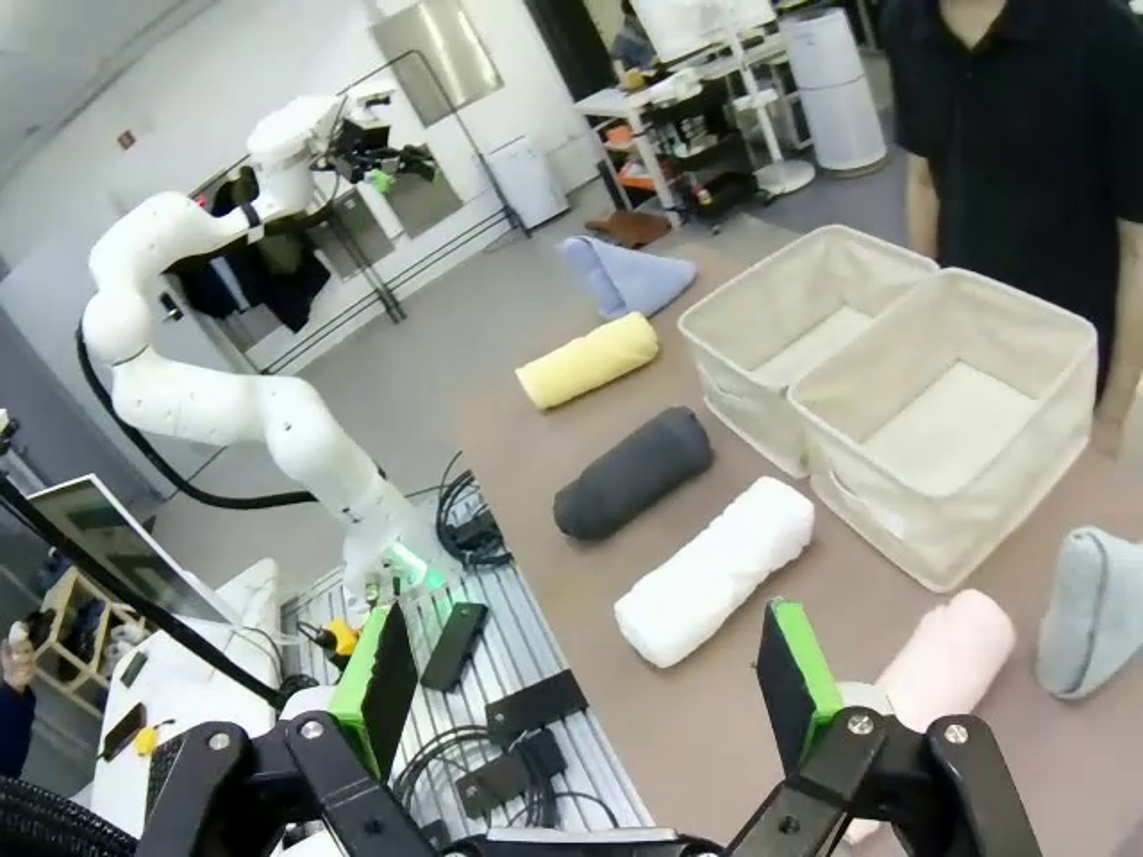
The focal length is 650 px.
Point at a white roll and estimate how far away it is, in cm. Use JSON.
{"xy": [672, 611], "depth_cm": 58.7}
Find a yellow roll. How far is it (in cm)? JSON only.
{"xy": [620, 347], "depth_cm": 96.3}
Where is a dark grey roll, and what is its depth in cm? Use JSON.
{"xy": [665, 454], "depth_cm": 75.8}
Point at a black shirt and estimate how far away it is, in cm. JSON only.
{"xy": [1026, 120], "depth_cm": 53.0}
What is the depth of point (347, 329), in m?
4.115
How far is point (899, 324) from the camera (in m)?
0.647
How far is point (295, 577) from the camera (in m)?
2.491
